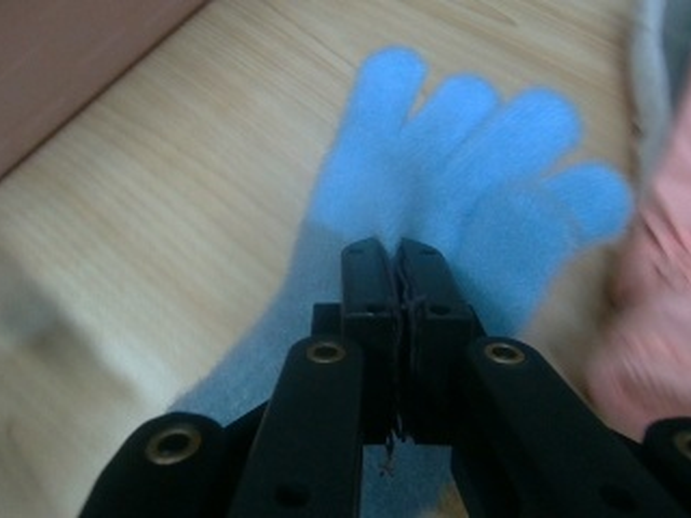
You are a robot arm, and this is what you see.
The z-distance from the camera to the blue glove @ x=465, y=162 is 7.6 inches.
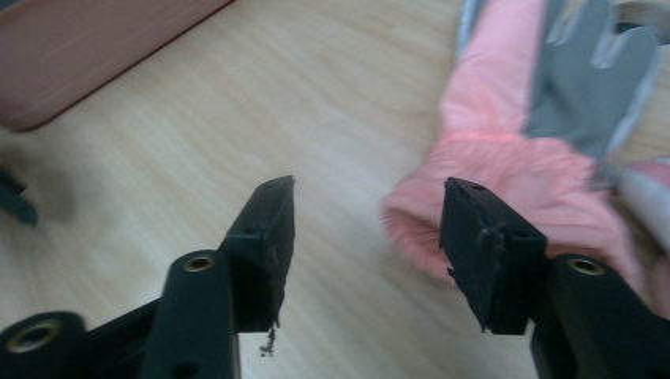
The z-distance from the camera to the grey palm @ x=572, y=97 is 6.8 inches.
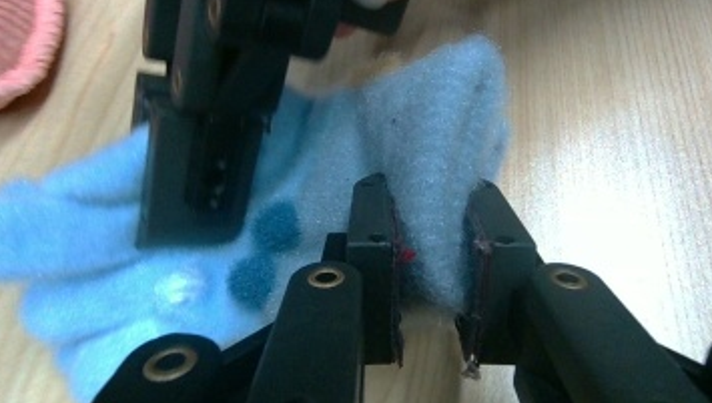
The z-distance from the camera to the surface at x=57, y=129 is 6.8 inches.
